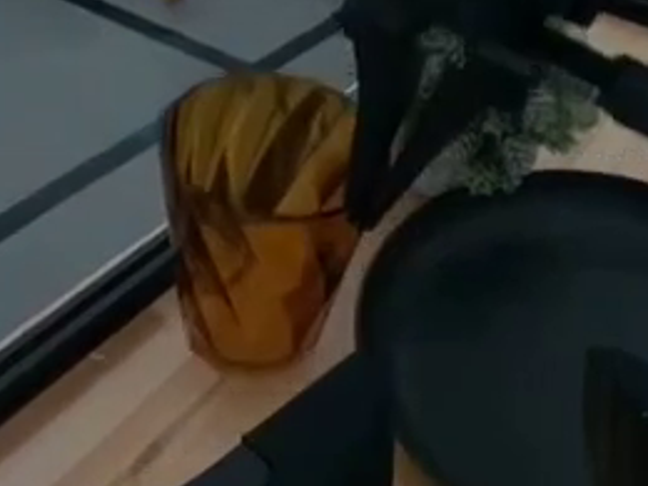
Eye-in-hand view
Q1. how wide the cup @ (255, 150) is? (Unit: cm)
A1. 6.7 cm

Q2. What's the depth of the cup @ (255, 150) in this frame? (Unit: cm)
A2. 31.8 cm

